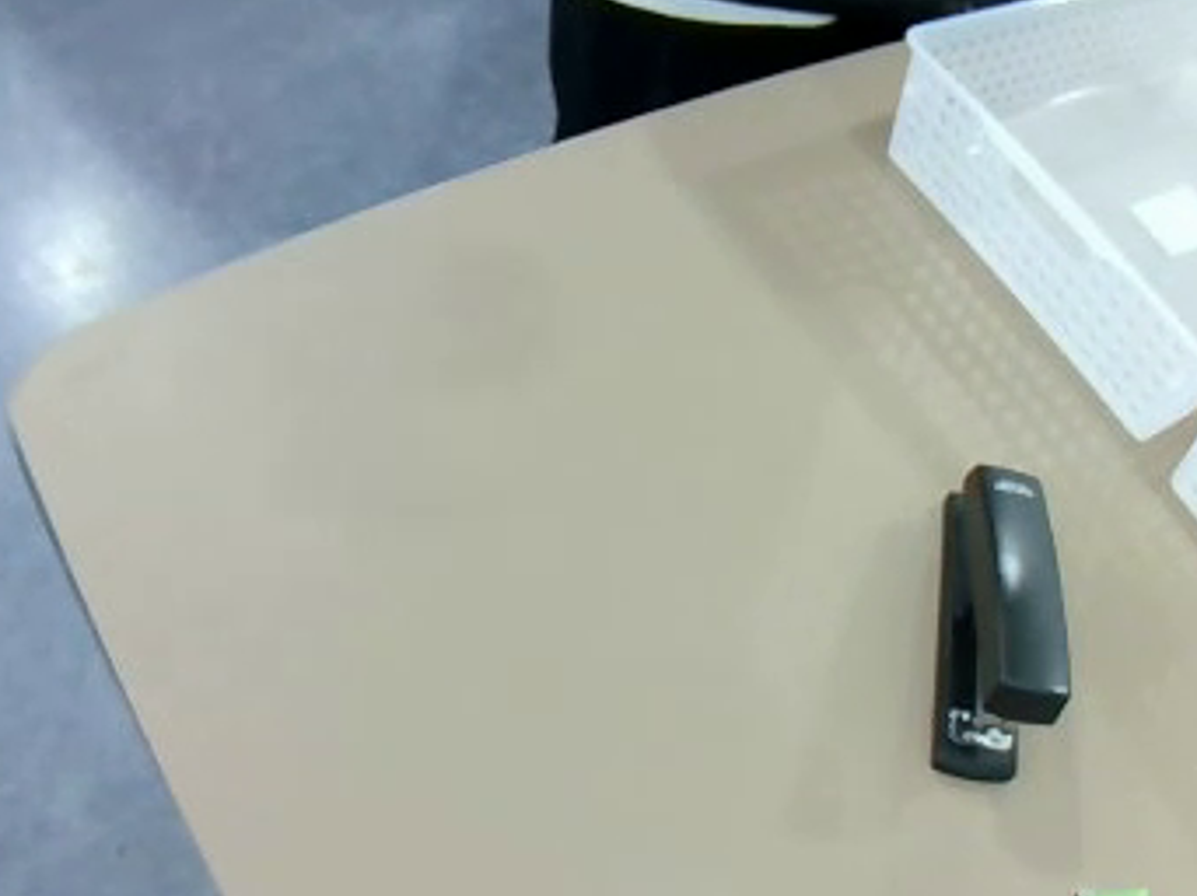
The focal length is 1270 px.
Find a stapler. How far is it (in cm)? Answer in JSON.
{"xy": [1009, 617], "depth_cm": 42.8}
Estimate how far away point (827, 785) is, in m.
0.450
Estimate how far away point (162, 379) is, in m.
0.487
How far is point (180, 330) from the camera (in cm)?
49.9
